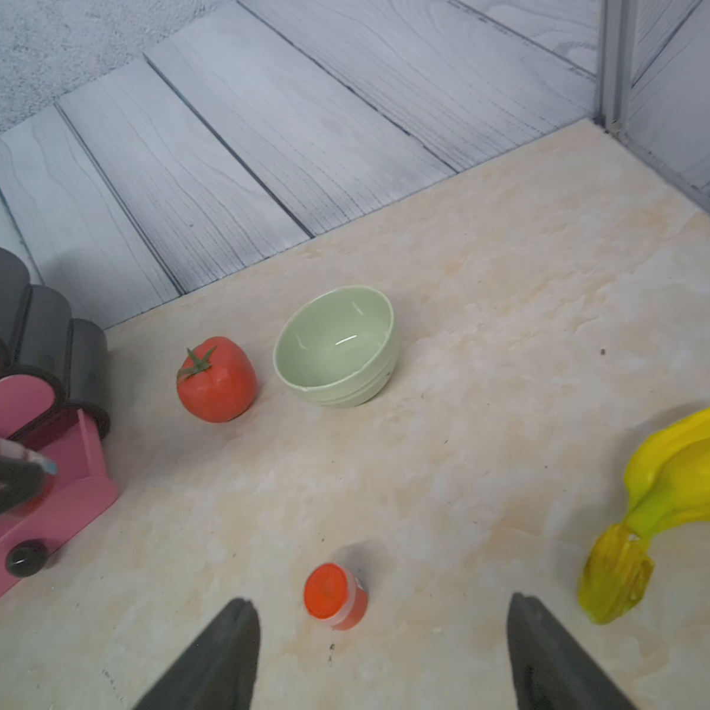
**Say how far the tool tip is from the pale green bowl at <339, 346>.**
Approx. 30.9 centimeters.

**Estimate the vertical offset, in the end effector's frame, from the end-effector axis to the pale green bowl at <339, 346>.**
Down 6.3 centimeters.

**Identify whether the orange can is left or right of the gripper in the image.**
Left.

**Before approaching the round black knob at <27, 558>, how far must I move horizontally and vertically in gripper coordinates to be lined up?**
Left 32.6 centimeters / down 21.0 centimeters.

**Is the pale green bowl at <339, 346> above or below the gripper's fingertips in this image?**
Above.

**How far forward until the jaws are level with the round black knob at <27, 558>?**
Approx. 18.8 centimeters.

